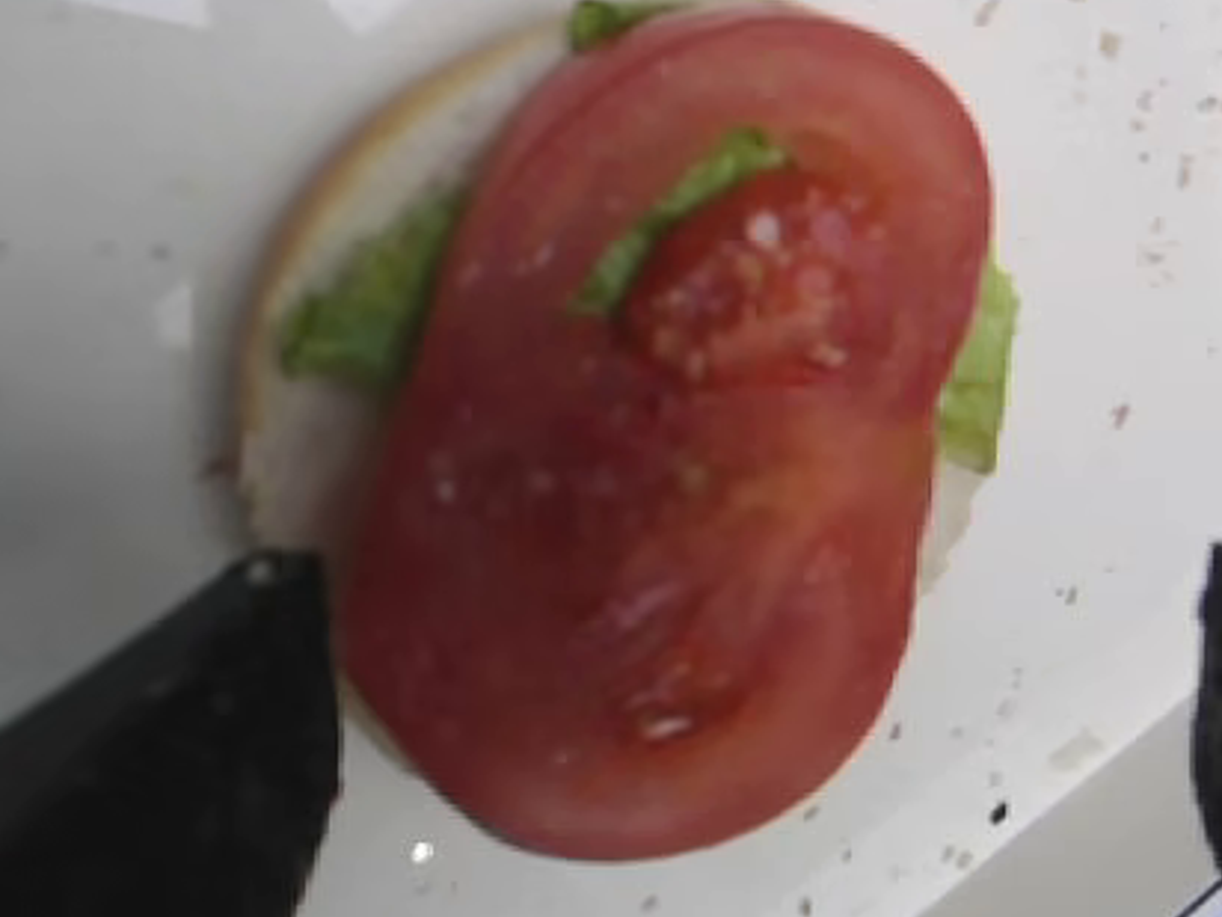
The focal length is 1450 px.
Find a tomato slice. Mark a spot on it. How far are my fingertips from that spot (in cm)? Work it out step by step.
Where the fingertips would meet: pixel (771, 649), depth ≈ 12.1 cm
Tomato slice: pixel (683, 428), depth ≈ 14.3 cm
Forward = object depth − fingertip depth = 14.3 − 12.1 = 2.2 cm
Right of the fingertips ≈ -0.9 cm
Down from the fingertips ≈ -1.7 cm
Straight-line distance = √(forward² + right² + down²) = √(2.2² + (-0.9)² + (-1.7)²) = 2.9 cm
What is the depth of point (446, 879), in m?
0.183
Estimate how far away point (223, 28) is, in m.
0.136
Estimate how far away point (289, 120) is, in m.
0.142
